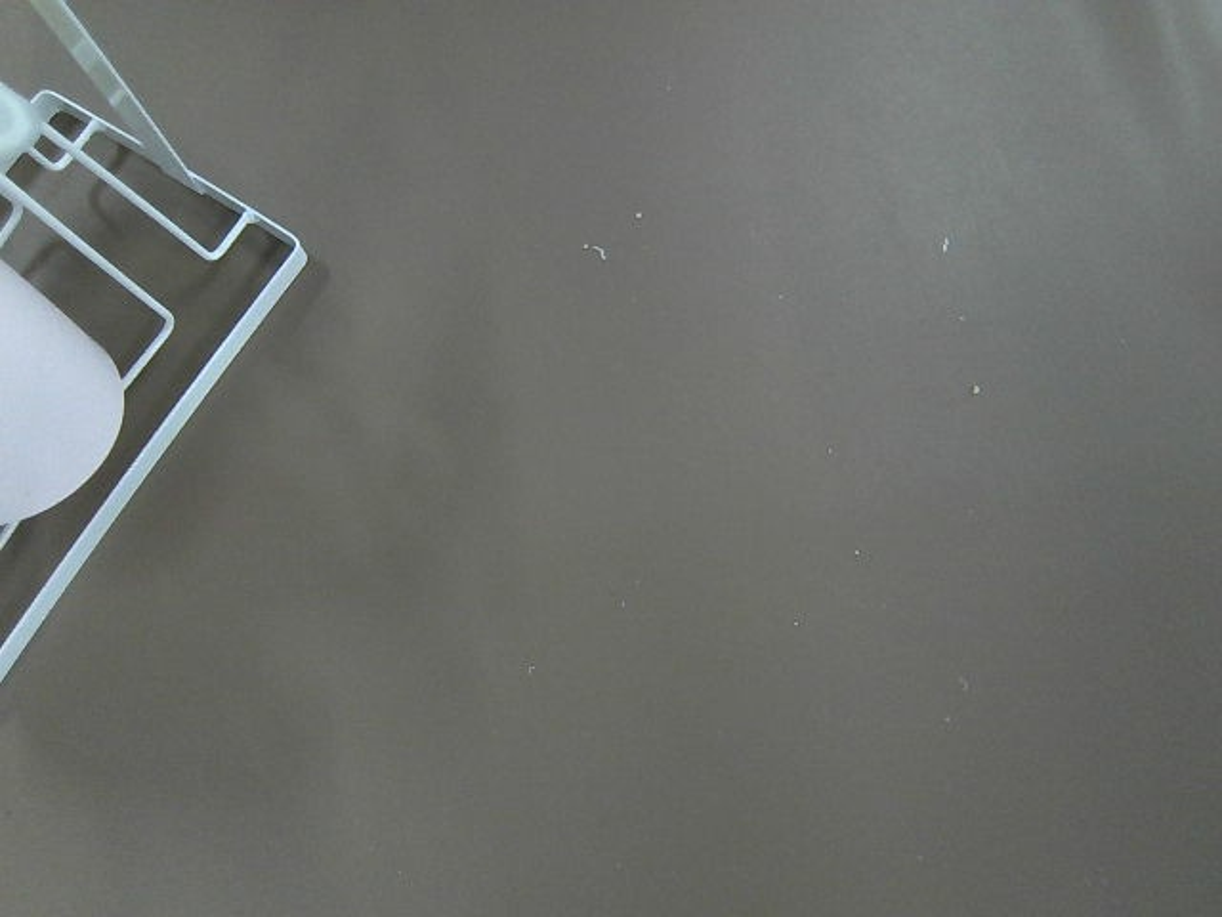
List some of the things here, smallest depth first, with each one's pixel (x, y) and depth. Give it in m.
- white cup: [62, 398]; 0.262 m
- white wire rack: [65, 127]; 0.385 m

